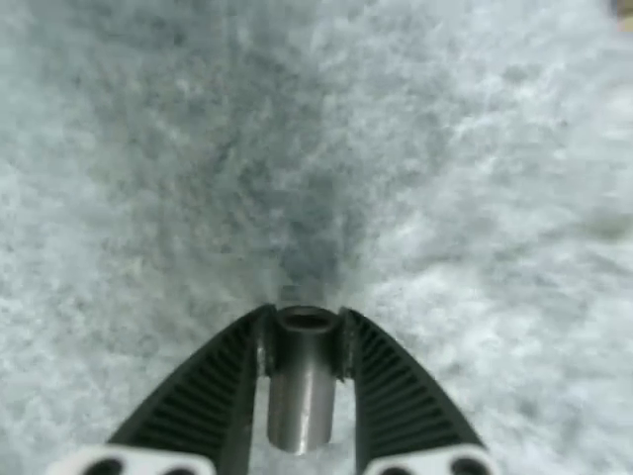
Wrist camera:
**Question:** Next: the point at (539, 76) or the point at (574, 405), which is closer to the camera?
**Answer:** It looks like the point at (539, 76) is nearer.

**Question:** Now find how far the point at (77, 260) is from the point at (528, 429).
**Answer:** Looks like 156 mm.

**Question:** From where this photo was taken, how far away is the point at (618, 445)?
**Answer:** I'd say 145 mm.

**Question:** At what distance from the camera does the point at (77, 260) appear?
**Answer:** It's roughly 144 mm from the lens.

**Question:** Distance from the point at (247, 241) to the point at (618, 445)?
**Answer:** Around 138 mm, point to point.

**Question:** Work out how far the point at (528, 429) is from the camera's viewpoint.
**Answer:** It's about 146 mm away.

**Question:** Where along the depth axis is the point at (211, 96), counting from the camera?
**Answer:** It's about 128 mm away.

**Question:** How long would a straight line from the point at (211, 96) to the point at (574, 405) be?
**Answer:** About 147 mm apart.

